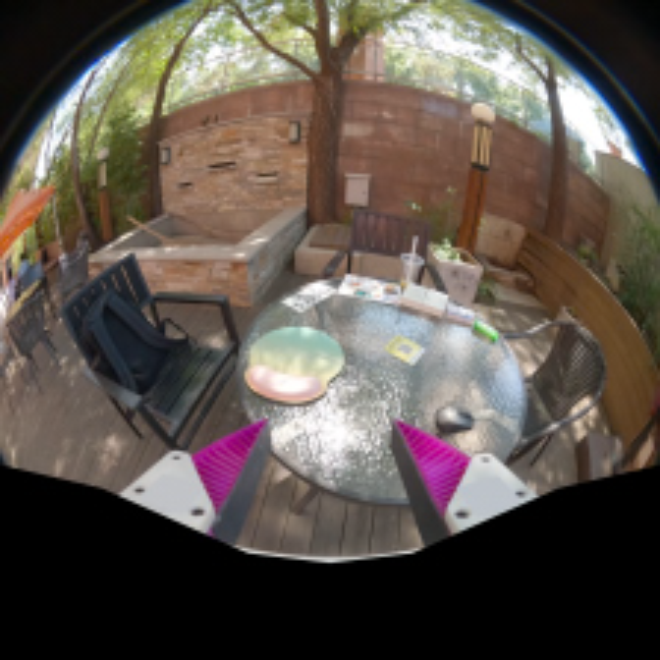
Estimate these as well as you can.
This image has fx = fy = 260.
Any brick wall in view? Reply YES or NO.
YES.
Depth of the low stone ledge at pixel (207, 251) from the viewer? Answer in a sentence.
In camera coordinates, the low stone ledge at pixel (207, 251) has a depth of 1.91 m.
